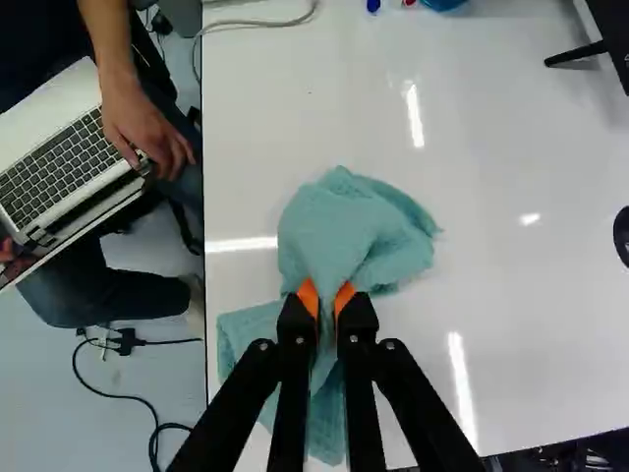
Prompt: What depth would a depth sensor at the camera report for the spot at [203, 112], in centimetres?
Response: 28.7

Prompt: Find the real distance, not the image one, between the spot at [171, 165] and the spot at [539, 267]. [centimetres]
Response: 54.4

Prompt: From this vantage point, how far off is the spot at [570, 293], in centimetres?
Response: 24.0

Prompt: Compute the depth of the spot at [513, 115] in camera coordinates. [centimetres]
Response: 27.8

